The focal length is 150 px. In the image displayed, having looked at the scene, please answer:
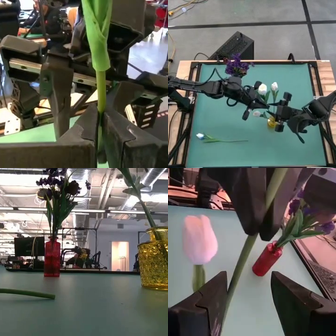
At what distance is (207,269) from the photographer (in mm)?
455

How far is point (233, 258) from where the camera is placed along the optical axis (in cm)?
52.5

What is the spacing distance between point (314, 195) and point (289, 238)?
8.87 inches

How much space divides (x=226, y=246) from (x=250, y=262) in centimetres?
10.3

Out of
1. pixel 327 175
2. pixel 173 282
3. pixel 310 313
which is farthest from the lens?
pixel 173 282

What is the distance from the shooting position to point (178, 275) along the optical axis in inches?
15.93

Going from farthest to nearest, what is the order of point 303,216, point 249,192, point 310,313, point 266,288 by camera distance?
point 266,288 → point 303,216 → point 249,192 → point 310,313

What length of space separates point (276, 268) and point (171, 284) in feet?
1.186

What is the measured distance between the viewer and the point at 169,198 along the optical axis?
0.557m

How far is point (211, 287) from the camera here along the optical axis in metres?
0.077

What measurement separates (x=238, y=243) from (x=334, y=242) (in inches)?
103.56

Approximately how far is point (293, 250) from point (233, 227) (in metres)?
0.283

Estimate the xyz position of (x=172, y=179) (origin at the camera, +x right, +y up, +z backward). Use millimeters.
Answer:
(-363, 334, -651)

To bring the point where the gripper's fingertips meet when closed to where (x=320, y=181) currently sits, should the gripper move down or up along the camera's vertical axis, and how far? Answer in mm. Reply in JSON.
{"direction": "up", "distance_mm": 86}

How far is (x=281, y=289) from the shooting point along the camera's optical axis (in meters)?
0.090

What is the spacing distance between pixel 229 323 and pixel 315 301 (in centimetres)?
36.7

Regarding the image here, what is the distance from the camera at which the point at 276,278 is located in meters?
0.098

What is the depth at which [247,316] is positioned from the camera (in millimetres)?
416

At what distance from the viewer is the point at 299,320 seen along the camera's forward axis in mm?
72

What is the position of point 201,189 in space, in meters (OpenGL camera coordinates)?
(-0.189, 0.233, -0.543)

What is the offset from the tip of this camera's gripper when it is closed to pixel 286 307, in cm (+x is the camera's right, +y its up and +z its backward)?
(2.0, -1.1, 2.4)

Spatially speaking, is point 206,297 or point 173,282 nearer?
point 206,297

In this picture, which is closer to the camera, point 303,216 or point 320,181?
point 320,181

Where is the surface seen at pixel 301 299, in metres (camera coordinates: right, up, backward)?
(0.022, -0.021, -0.070)

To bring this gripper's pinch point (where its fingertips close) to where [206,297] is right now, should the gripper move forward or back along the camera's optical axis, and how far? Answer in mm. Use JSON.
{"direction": "back", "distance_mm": 44}

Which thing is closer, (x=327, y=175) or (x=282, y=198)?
(x=282, y=198)

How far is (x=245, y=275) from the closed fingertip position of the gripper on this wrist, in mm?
399
